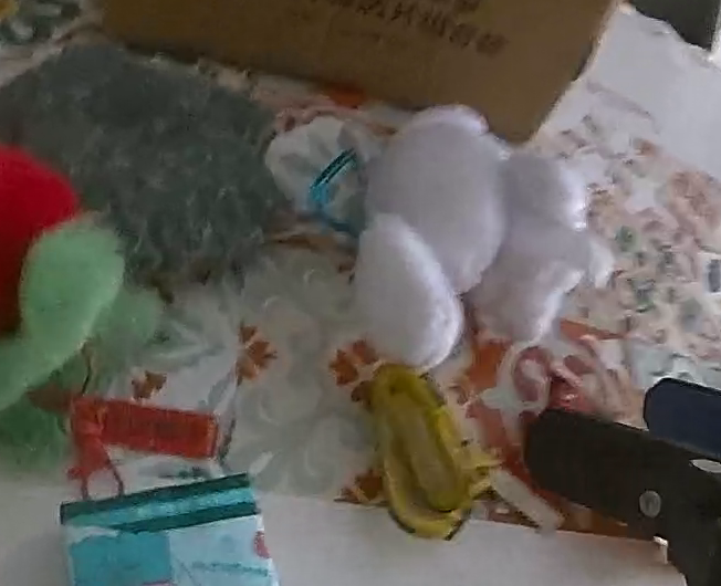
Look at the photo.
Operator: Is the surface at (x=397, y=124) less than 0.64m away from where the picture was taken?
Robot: yes
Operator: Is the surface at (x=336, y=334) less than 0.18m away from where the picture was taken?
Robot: no
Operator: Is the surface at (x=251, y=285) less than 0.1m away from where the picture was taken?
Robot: no
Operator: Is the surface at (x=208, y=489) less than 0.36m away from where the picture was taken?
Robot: yes
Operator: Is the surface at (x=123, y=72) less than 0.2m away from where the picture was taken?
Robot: no
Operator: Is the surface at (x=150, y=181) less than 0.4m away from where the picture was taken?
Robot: yes
